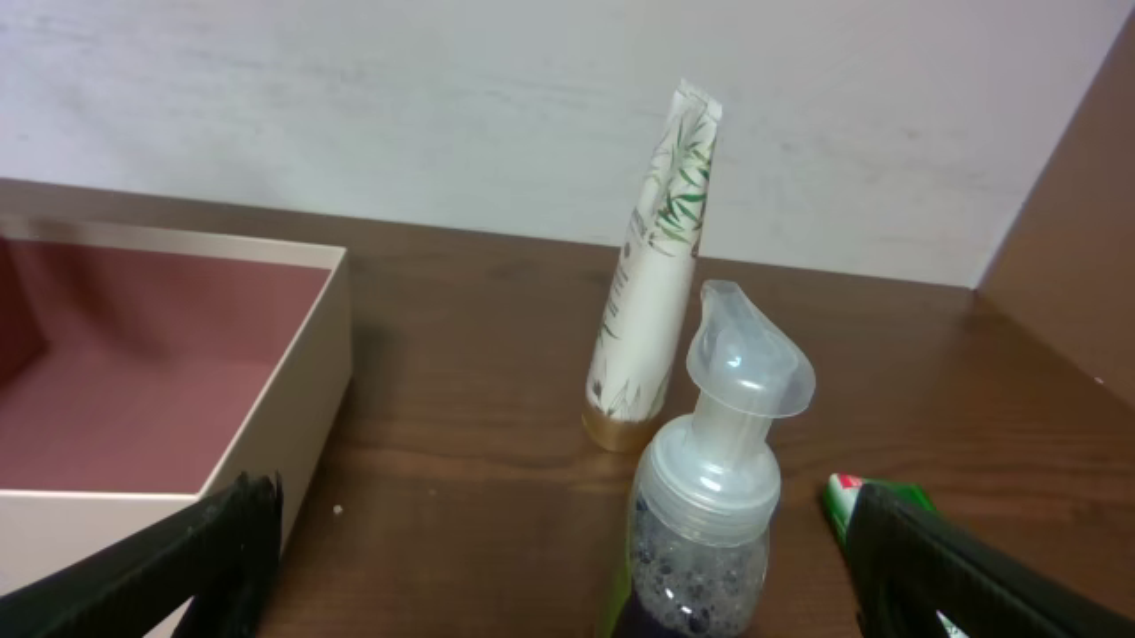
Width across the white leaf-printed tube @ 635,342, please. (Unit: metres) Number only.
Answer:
0.039
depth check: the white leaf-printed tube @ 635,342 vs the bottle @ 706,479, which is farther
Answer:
white leaf-printed tube
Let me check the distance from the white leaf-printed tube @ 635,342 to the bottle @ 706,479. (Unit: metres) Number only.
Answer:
0.151
